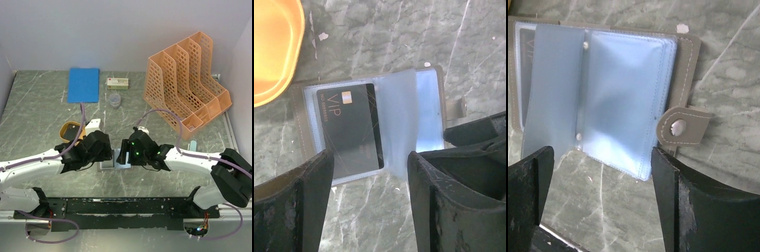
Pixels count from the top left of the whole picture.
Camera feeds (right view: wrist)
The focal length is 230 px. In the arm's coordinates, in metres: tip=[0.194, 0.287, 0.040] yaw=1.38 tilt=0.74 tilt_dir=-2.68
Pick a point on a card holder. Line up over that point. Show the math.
Card holder: at (620, 89)
Spot straight below the gripper: (619, 141)
Offset right in the picture ~ 0.001 m
Offset up in the picture ~ 0.039 m
Picture right, in the arm's axes = (cos(yaw), sin(yaw)) = (cos(1.38), sin(1.38)) = (0.190, 0.982)
Picture up, in the arm's axes = (-sin(yaw), cos(yaw)) = (-0.982, 0.190)
Move = offset right * picture right + offset up * picture up = 0.001 * (0.190, 0.982) + 0.039 * (-0.982, 0.190) = (-0.038, 0.008) m
Target = tip + move = (0.194, 0.287) + (-0.038, 0.008) = (0.156, 0.295) m
Distance to move = sqrt((-0.038)**2 + 0.008**2) = 0.039 m
Already lined up (within 0.02 m)? 0.039 >= 0.02, so no
